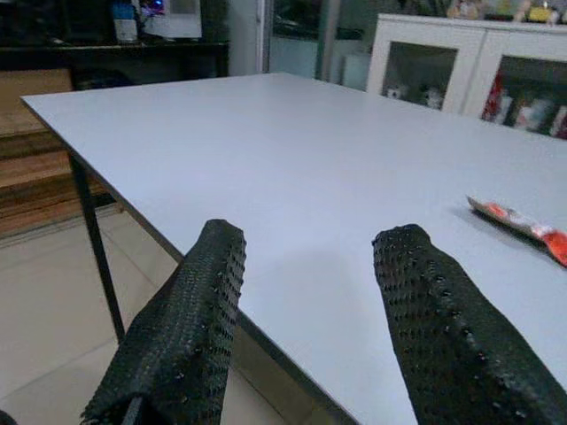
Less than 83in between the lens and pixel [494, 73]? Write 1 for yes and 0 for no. 1
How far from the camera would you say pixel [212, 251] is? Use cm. 7.7cm
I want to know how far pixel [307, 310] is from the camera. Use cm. 25.1cm
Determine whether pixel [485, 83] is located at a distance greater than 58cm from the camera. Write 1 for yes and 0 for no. 1
